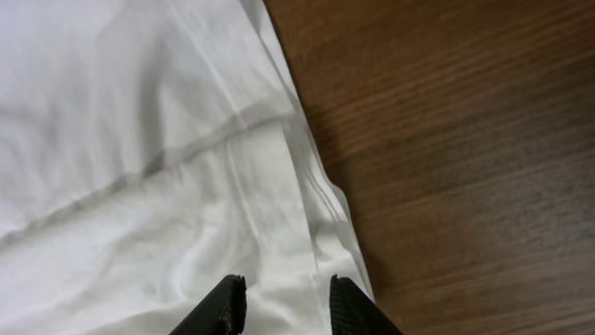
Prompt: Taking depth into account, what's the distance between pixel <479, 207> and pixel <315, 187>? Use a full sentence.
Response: Pixel <479, 207> and pixel <315, 187> sit about 3.1 inches from each other.

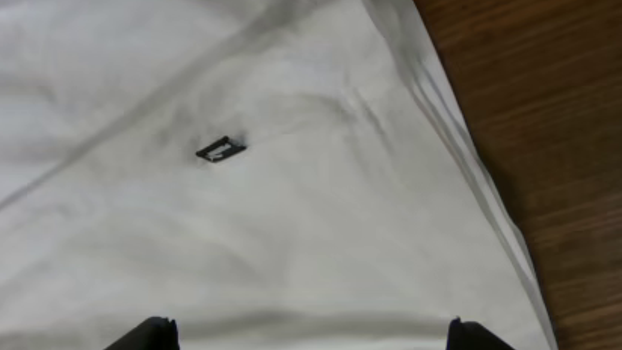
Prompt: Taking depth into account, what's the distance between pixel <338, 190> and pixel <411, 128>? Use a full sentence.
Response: Pixel <338, 190> and pixel <411, 128> sit about 1.6 inches from each other.

